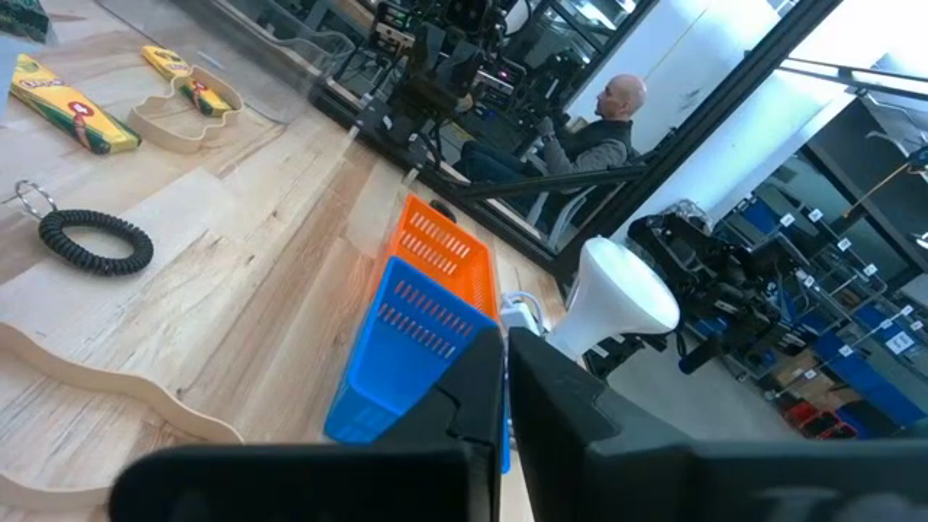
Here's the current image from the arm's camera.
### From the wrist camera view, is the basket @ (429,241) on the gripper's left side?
yes

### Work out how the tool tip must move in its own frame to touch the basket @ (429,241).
left 5.4 centimeters, down 10.1 centimeters, forward 41.4 centimeters

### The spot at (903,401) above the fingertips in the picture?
no

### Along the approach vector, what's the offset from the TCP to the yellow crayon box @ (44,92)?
approximately 25.1 centimeters

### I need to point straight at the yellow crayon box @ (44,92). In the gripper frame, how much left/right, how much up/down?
left 30.8 centimeters, up 5.8 centimeters

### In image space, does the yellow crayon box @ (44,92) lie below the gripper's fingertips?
no

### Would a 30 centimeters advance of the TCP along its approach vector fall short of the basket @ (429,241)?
yes

